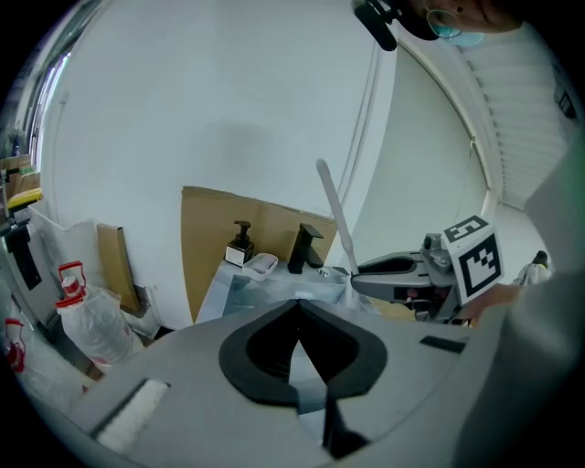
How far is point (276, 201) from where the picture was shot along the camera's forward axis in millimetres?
493

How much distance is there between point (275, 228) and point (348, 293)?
369 mm

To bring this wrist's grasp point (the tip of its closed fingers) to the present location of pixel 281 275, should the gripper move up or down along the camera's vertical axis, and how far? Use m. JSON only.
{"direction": "down", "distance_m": 0.089}

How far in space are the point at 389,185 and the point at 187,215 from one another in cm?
98.7

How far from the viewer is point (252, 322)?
0.225ft

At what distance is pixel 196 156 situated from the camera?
38.1 cm

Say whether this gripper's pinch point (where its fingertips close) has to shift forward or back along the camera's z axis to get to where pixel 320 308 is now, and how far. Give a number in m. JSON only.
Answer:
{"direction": "back", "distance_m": 0.022}

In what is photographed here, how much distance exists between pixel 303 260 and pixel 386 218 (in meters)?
0.61

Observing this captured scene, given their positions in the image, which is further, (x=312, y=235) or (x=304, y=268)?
(x=304, y=268)

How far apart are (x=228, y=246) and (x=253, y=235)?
0.385 feet

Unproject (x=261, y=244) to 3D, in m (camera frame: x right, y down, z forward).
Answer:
(-0.123, 0.044, 0.517)

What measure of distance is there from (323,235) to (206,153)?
1.737 feet

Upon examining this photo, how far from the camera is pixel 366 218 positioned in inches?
27.79

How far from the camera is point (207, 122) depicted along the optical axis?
1.133ft

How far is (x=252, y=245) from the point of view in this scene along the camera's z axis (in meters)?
0.45

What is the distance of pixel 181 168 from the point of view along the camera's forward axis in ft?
1.25

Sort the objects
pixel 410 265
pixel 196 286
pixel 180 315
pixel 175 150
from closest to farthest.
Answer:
pixel 410 265 < pixel 175 150 < pixel 196 286 < pixel 180 315

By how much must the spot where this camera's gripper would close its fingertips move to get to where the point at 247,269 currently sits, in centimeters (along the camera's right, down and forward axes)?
(-14.7, 5.4, 28.1)

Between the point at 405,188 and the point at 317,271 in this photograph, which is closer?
the point at 317,271

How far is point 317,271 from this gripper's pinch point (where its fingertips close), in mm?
442

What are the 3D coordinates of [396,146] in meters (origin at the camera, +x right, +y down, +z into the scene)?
(0.585, -0.495, 0.608)

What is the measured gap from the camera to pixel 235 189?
1.471 ft

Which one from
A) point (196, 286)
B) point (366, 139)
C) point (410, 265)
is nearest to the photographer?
point (410, 265)

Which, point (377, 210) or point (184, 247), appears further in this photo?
point (377, 210)

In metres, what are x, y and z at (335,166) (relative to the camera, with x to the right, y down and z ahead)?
(0.159, -0.258, 0.496)

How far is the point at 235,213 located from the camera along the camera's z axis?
463mm

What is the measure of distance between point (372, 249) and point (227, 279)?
806 millimetres
